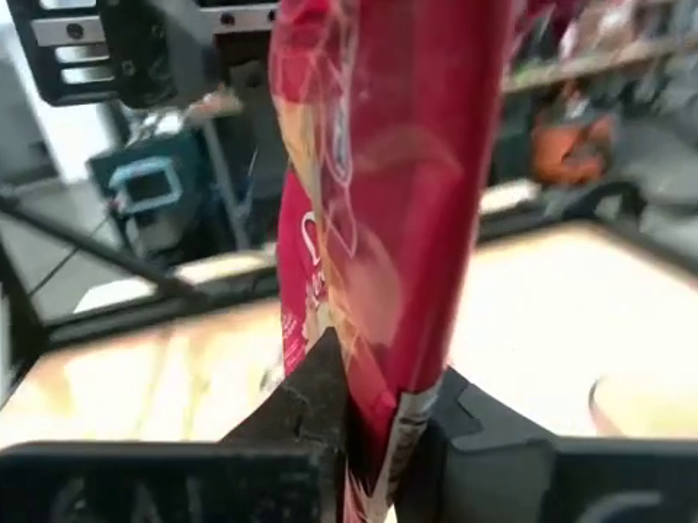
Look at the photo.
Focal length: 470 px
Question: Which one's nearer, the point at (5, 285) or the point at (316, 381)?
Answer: the point at (316, 381)

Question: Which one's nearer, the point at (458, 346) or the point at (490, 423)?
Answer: the point at (490, 423)

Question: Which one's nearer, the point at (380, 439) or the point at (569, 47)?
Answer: the point at (380, 439)

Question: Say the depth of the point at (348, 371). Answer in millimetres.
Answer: about 78 millimetres

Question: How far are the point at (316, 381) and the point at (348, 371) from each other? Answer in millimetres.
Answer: about 6 millimetres

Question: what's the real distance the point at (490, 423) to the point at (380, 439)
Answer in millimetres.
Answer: about 16 millimetres

